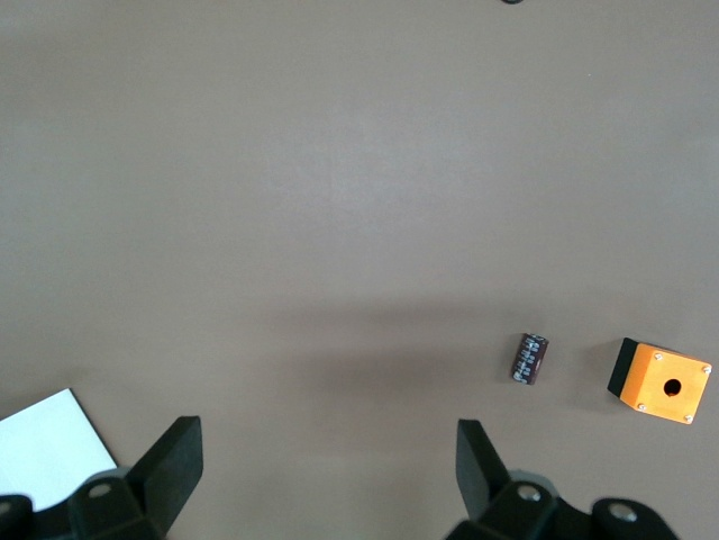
**Question:** Let me know the depth of the button at (x=654, y=380). (in centimetres) Reply in plain English.
**Answer:** 51.6 cm from the camera.

**Question:** Estimate the distance from the camera to point (x=128, y=347). (in centimetres) Reply in plain English.
**Answer:** 60.2 cm or so.

**Question:** So how far away from us is point (x=555, y=284) in this picture? (in centimetres) Reply in plain English.
**Answer:** Roughly 57.0 cm.

**Question:** Checking: how far is point (x=331, y=257) from my camera right now? (in centimetres) Reply in plain English.
**Answer:** Depth: 57.7 cm.

**Question:** What depth does the camera see point (x=435, y=83) at? (in centimetres) Reply in plain English.
**Answer:** It's roughly 54.9 cm from the lens.

**Question:** Estimate the true distance between point (x=453, y=156) and point (x=331, y=257). (in centimetres) Reply in plain English.
**Answer:** approx 20.3 cm

